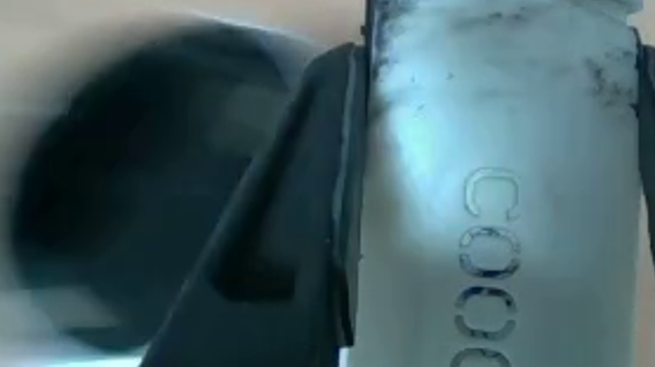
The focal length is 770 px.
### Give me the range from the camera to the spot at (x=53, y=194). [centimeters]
33.9 cm, roughly.

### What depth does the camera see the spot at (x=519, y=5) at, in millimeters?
It's roughly 145 mm from the lens.

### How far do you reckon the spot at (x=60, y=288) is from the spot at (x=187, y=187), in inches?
It's about 2.4 in.

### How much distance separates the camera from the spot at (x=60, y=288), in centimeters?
The camera is 31.9 cm from the spot at (x=60, y=288).

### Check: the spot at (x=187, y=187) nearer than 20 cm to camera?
no

